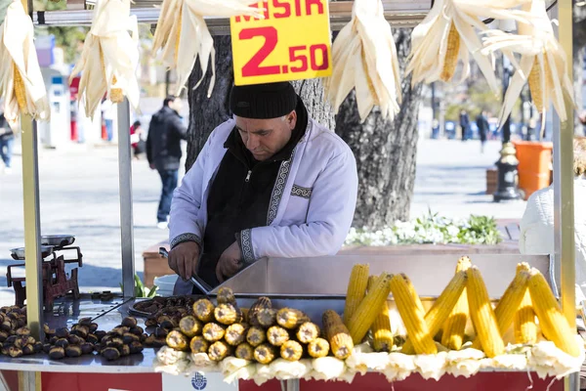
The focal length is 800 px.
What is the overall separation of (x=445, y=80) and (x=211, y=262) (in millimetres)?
1943

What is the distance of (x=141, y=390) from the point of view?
10.1 feet

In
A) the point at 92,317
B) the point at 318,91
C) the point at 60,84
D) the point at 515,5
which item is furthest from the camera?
the point at 60,84

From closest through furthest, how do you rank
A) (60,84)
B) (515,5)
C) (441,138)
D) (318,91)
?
(515,5) → (318,91) → (60,84) → (441,138)

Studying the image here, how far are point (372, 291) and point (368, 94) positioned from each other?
2.22ft

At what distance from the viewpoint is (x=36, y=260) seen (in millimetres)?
2922

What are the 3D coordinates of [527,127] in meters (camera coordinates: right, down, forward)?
(8.23, -2.38, 28.12)

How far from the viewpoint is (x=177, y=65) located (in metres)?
2.65

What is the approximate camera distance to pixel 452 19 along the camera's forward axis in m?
2.58

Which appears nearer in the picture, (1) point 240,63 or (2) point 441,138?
(1) point 240,63

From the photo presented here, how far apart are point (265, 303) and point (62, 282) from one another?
58.8 inches

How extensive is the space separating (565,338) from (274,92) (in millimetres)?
1901

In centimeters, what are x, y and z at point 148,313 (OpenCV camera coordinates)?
(-63, 51, 349)

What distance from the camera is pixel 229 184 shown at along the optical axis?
4.22 meters

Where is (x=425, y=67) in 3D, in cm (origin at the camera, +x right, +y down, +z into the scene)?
(44, -42, 264)

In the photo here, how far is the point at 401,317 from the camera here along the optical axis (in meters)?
2.69

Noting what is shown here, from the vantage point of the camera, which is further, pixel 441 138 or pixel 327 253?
pixel 441 138

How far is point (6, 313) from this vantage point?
10.7 feet

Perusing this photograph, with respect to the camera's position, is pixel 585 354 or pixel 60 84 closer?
pixel 585 354

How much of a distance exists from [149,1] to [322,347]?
180 centimetres

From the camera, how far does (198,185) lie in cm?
445

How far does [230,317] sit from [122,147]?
78.2 inches

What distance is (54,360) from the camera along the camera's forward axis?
2.85 metres
